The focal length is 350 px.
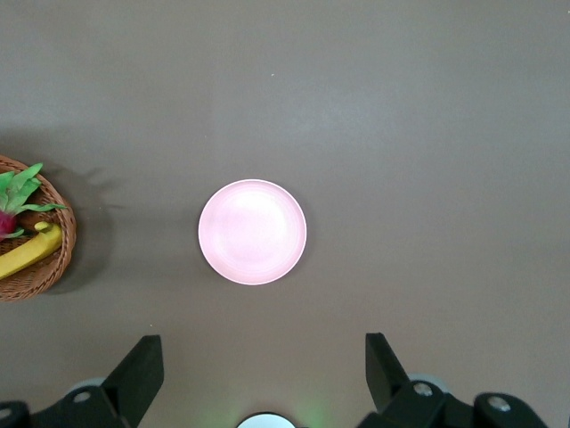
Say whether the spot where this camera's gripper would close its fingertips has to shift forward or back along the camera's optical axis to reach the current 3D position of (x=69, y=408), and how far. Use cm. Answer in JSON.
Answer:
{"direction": "back", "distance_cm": 6.6}

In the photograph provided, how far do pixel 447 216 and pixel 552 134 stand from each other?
0.253 metres

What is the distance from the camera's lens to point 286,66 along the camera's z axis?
0.612 meters

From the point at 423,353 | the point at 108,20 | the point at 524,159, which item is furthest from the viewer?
the point at 423,353

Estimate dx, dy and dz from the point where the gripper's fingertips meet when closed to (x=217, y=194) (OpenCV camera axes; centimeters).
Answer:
(-11.5, -9.7, 46.2)

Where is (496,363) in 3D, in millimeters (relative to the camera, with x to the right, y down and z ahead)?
(445, 314, 725)

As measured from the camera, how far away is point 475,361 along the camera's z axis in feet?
2.366

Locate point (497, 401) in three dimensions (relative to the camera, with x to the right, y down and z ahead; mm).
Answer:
(59, 52, 95)

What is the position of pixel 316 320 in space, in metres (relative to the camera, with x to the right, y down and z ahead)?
(0.059, 0.210, 0.688)

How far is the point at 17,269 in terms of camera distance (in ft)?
1.915

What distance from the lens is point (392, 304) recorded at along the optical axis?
692 millimetres

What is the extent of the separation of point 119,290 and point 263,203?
323 mm

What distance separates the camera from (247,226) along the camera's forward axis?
2.117 ft

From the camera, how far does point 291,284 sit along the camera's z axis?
67.5cm

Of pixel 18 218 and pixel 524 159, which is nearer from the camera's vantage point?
pixel 18 218

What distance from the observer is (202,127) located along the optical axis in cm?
62.0

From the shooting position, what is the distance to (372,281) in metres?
0.682

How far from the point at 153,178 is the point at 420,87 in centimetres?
51.8

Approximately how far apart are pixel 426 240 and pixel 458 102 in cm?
26.5

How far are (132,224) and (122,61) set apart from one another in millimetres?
287

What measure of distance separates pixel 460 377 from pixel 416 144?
500 mm

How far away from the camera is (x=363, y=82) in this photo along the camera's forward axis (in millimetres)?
623

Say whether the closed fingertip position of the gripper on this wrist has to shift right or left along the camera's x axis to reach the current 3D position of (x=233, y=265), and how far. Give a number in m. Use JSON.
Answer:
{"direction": "left", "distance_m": 0.090}

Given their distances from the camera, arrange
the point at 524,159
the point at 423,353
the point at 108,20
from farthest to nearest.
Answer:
the point at 423,353 → the point at 524,159 → the point at 108,20

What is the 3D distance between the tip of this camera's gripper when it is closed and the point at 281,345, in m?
0.565

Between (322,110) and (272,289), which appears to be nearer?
(322,110)
